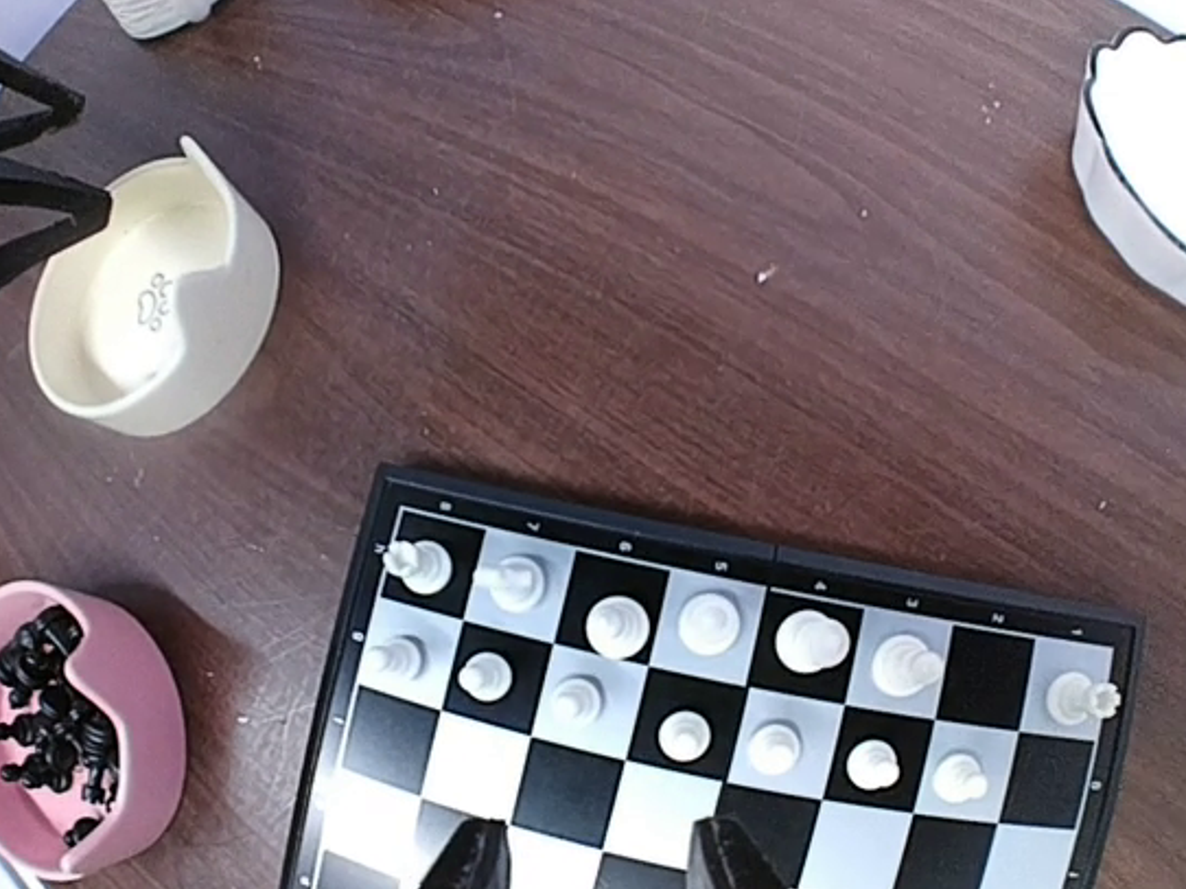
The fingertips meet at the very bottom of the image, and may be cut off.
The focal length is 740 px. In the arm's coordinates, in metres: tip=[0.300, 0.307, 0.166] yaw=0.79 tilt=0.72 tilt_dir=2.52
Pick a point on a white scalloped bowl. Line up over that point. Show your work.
White scalloped bowl: pixel (1176, 125)
Where the gripper would land: (658, 754)
Offset right in the picture ≈ 0.262 m
Offset up in the picture ≈ 0.243 m
Picture right, in the arm's axes = (cos(yaw), sin(yaw)) = (cos(0.79), sin(0.79)) = (0.704, 0.710)
Picture up, in the arm's axes = (-sin(yaw), cos(yaw)) = (-0.710, 0.704)
Move = offset right × picture right + offset up × picture up = 0.262 × (0.704, 0.710) + 0.243 × (-0.710, 0.704) = (0.012, 0.357) m
Goal = tip + move = (0.300, 0.307) + (0.012, 0.357) = (0.312, 0.664) m
Distance to move = √(0.012² + 0.357²) = 0.357 m
Lined up before moving (within 0.02 m)? 0.357 ≥ 0.02, so no
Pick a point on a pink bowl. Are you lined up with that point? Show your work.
Pink bowl: pixel (117, 666)
Where the gripper would land: (658, 754)
Offset right in the picture ≈ -0.199 m
Offset up in the picture ≈ 0.021 m
Picture right, in the arm's axes = (cos(yaw), sin(yaw)) = (cos(0.79), sin(0.79)) = (0.704, 0.710)
Picture up, in the arm's axes = (-sin(yaw), cos(yaw)) = (-0.710, 0.704)
Move = offset right × picture right + offset up × picture up = -0.199 × (0.704, 0.710) + 0.021 × (-0.710, 0.704) = (-0.155, -0.127) m
Goal = tip + move = (0.300, 0.307) + (-0.155, -0.127) = (0.145, 0.180) m
Distance to move = √((-0.155)² + (-0.127)²) = 0.200 m
Lined up (within 0.02 m)? 0.200 ≥ 0.02, so no
